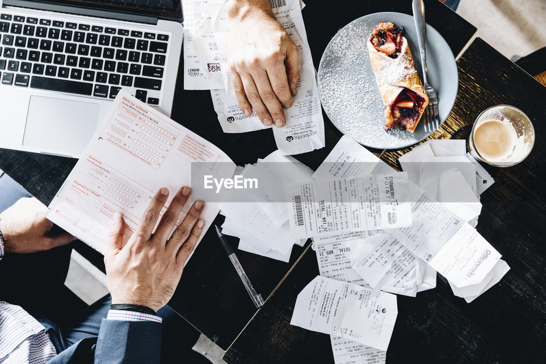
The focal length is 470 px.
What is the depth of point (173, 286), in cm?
74.9
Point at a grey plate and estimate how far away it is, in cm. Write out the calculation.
Pixel: (361, 85)
Opposite edges: (321, 99), (454, 58)
Size in pixels = √((454 − 321)² + (99 − 58)²) = 139 px
Real size ≈ 21.3 cm
Depth = focal length × real size ÷ size in pixels = 470 × 21.3 ÷ 139 = 72.0 cm
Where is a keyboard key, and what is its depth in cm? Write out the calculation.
Pixel: (62, 85)
Opposite edges: (30, 81), (92, 89)
Size in pixels = √((92 − 30)² + (89 − 81)²) = 63 px
Real size ≈ 9.9 cm
Depth = focal length × real size ÷ size in pixels = 470 × 9.9 ÷ 63 = 73.9 cm
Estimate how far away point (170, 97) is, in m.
0.743
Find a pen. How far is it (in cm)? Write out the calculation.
Pixel: (239, 269)
Opposite edges: (214, 225), (260, 306)
Size in pixels = √((260 − 214)² + (306 − 225)²) = 93 px
Real size ≈ 14.7 cm
Depth = focal length × real size ÷ size in pixels = 470 × 14.7 ÷ 93 = 74.3 cm
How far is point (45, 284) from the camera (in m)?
0.897
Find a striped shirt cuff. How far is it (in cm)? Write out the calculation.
Pixel: (132, 315)
Opposite edges: (108, 314), (161, 319)
Size in pixels = √((161 − 108)² + (319 − 314)²) = 53 px
Real size ≈ 8.3 cm
Depth = focal length × real size ÷ size in pixels = 470 × 8.3 ÷ 53 = 73.6 cm
